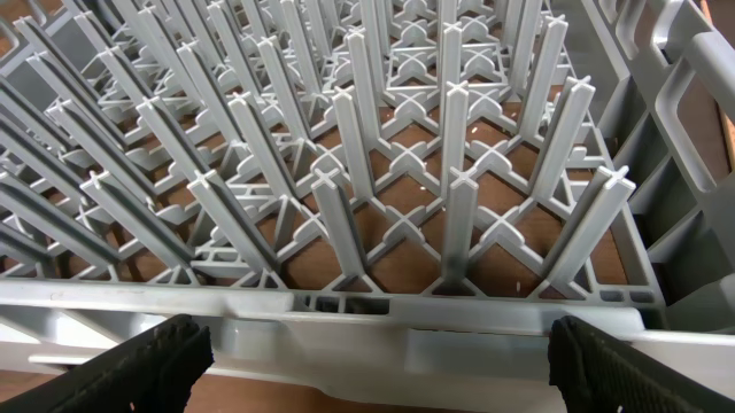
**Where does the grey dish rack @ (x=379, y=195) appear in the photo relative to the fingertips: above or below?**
above

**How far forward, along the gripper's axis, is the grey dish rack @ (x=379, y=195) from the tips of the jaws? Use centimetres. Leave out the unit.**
15.4

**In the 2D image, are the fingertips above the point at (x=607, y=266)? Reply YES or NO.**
NO

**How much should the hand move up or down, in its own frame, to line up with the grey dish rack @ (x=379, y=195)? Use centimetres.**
down by 3.0

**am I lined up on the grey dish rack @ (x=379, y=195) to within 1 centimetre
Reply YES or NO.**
NO

